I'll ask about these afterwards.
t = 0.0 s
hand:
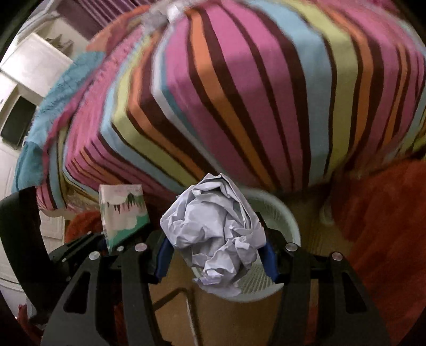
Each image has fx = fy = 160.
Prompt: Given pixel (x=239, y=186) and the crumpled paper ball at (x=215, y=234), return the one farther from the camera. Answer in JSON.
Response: {"answer": "pixel (x=239, y=186)"}

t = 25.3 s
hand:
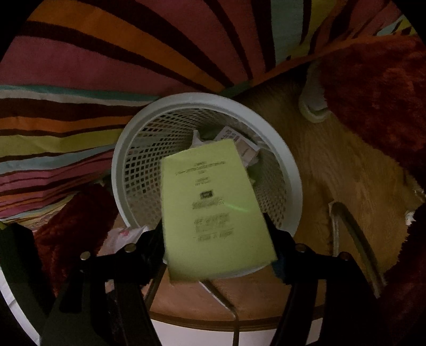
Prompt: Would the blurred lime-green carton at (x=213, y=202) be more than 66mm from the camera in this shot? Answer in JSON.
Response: {"answer": true}

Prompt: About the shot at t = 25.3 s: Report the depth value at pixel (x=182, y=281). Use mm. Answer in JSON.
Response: {"answer_mm": 75}

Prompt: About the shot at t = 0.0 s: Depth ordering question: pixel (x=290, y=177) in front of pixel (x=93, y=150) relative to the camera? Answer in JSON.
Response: {"answer": false}

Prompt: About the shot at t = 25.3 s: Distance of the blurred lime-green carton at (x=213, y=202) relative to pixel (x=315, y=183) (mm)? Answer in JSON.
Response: {"answer_mm": 372}

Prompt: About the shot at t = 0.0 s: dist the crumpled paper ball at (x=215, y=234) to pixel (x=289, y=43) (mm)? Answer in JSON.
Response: {"answer_mm": 164}

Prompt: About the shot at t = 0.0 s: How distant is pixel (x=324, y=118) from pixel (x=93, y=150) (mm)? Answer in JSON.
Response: {"answer_mm": 347}

